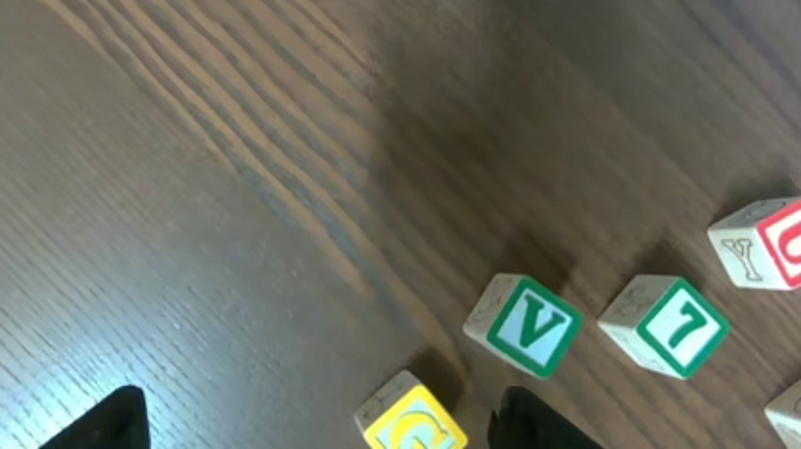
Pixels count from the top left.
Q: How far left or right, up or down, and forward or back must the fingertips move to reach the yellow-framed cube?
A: Right 0.037m / down 0.108m / forward 0.102m
